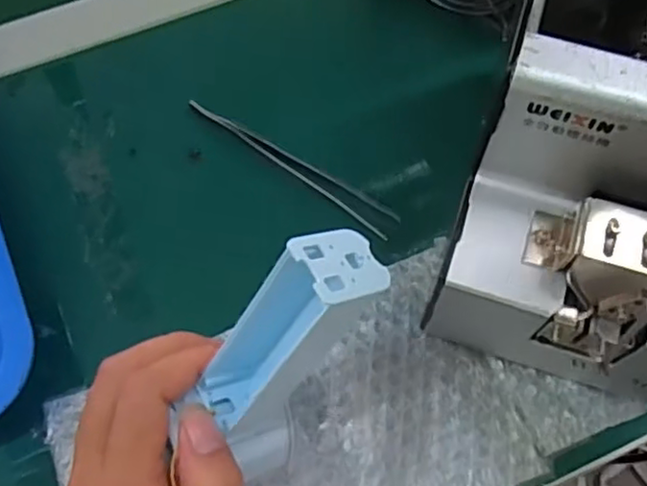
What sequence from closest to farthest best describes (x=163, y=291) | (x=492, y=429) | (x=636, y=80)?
1. (x=636, y=80)
2. (x=492, y=429)
3. (x=163, y=291)

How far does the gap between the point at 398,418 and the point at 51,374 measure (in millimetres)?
179

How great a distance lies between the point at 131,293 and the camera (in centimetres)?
36.7

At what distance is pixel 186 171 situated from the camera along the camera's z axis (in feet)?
1.30

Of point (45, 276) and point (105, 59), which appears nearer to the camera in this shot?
point (45, 276)

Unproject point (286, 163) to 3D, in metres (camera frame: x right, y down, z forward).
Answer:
(-0.022, -0.047, 0.401)

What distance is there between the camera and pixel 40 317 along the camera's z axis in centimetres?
34.7

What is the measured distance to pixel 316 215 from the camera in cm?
38.4

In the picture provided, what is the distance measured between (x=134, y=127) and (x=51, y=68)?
0.08 meters

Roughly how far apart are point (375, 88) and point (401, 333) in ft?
0.56

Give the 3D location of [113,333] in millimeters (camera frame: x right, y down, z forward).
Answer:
(-112, 48, 357)

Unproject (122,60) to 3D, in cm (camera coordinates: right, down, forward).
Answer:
(-13.1, -11.8, 43.5)

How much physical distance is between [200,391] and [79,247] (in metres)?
0.14

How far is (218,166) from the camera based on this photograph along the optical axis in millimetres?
400

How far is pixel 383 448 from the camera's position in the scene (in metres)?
0.32

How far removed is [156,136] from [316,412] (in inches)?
7.55

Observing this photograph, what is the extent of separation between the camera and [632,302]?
10.60 inches

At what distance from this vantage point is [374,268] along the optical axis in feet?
0.74

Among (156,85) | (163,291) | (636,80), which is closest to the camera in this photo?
(636,80)

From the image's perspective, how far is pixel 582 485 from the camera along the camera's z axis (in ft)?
3.39

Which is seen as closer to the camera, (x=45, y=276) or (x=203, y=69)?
(x=45, y=276)

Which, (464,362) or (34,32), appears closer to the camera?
(464,362)

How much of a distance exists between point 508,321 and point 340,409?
3.85 inches
